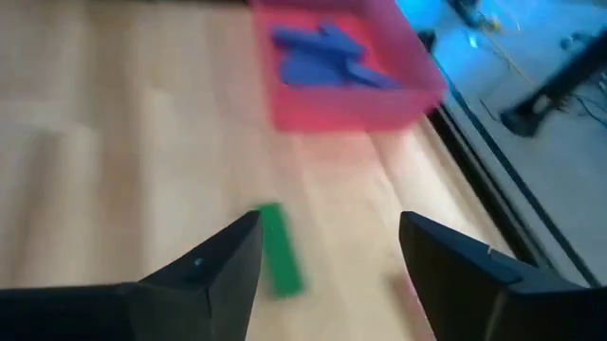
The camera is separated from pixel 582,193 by 68.9 in.
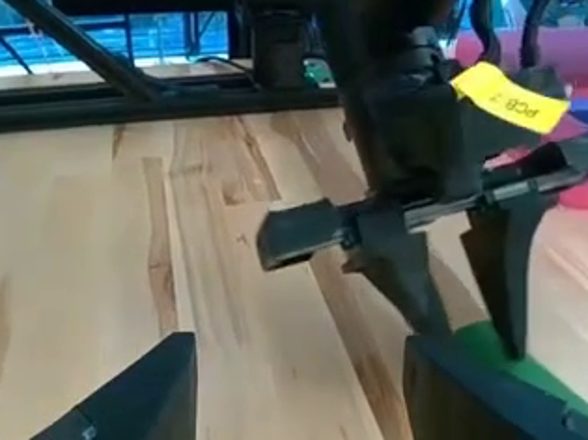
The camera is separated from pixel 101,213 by 17.5 in.
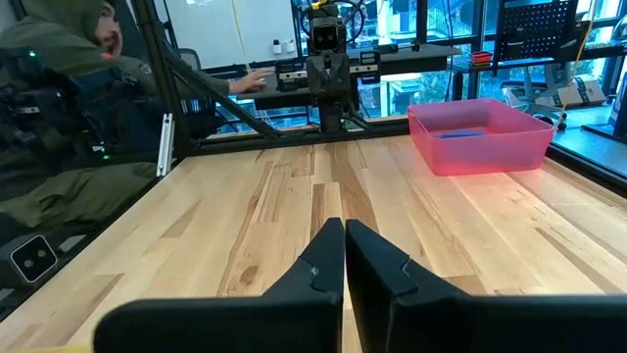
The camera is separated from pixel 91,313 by 12.7 in.
